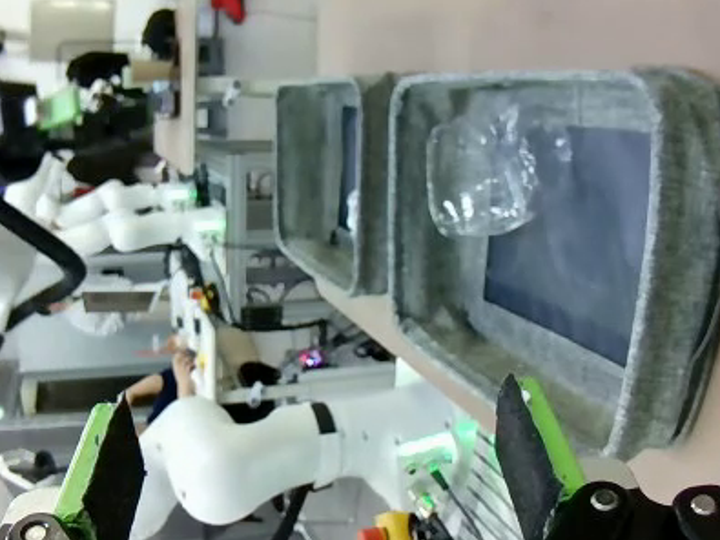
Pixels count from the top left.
How much extra distance from the camera does the surface at (84, 349) have compared with the surface at (538, 55)? Report lengths in inches. Round it.
Answer: approx. 191in
What's the z-distance of the surface at (226, 345) from the camera? Report lengths in inches. Round it.
Answer: approx. 94in
Which one is more distant from the lens: the surface at (144, 81) or the surface at (469, 493)?
Answer: the surface at (144, 81)
